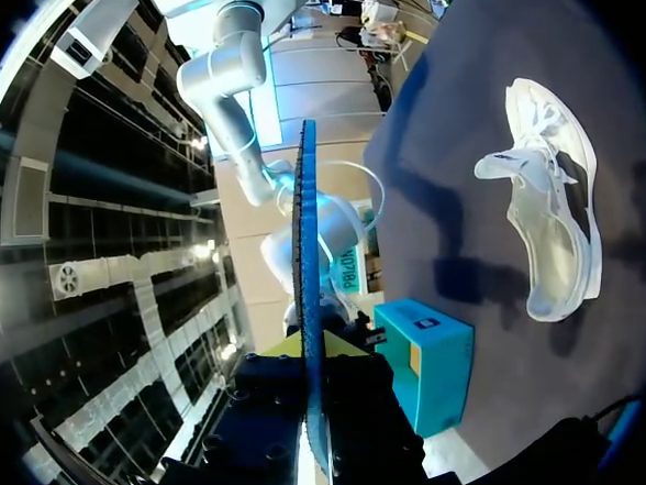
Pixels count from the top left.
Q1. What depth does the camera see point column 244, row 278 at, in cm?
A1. 238 centimetres

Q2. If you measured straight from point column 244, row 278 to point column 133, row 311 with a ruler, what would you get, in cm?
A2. 295 centimetres

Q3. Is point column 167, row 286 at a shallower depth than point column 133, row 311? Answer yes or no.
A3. No

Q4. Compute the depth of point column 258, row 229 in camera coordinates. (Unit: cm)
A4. 228 centimetres

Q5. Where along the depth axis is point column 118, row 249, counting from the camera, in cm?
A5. 303 centimetres

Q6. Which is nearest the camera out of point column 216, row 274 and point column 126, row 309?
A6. Point column 126, row 309

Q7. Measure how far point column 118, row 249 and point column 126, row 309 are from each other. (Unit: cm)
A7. 113 centimetres

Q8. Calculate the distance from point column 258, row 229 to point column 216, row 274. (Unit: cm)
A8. 489 centimetres

